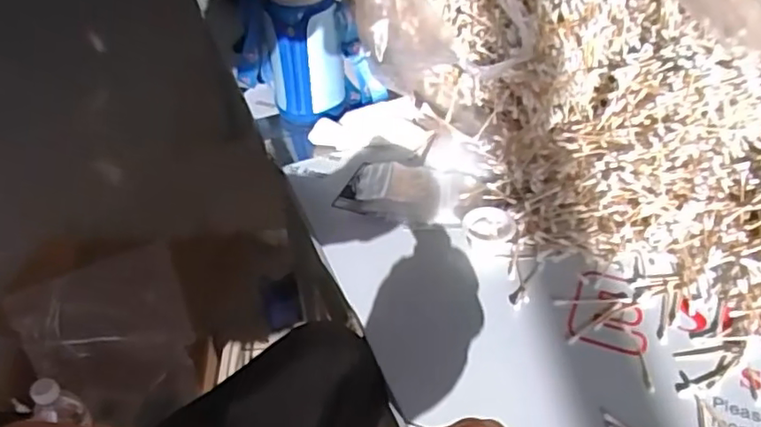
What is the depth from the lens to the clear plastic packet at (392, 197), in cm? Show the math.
Opposite edges: (343, 187), (461, 215)
True span parallel to the image plane ≈ 14.0 cm
Span in the image = √((461 − 343)² + (215 − 187)²) = 121 px
Focal length ≈ 620 px
Depth = focal length × true span ÷ span in the image = 620 × 14.0 ÷ 121 = 71.7 cm
